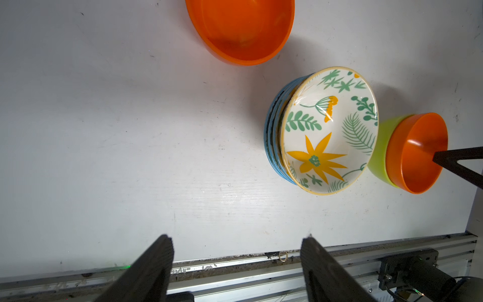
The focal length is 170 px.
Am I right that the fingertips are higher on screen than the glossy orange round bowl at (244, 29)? no
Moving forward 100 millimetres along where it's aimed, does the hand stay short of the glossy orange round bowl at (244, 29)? yes
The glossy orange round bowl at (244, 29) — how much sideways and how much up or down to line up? 7 millimetres to the right, 115 millimetres up
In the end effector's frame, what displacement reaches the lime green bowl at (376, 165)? 218 millimetres to the right, 56 millimetres down, 165 millimetres forward
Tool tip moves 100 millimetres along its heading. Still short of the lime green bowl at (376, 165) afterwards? yes
